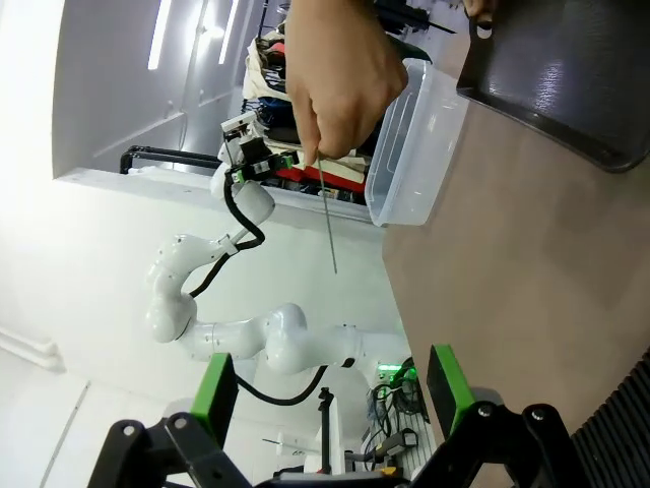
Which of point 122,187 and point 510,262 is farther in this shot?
point 122,187

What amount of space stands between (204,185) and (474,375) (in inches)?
80.24

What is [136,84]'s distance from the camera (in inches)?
99.40

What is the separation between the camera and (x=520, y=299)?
38.4 cm

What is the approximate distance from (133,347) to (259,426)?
1.167m

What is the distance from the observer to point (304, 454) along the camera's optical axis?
1314 mm

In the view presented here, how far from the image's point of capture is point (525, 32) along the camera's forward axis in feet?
1.182

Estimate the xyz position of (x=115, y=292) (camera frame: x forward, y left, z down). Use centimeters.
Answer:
(216.1, 140.4, 25.4)

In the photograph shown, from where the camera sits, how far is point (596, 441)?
204 mm

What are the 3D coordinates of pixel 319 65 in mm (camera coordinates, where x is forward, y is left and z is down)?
(244, 5, -138)

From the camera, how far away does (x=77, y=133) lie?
189.6 centimetres

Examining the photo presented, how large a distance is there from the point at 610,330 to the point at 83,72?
2.586 m

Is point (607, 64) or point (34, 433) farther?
point (34, 433)

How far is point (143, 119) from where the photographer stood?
287.9cm

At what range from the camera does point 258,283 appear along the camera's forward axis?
2120 mm

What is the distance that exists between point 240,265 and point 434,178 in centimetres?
159.2
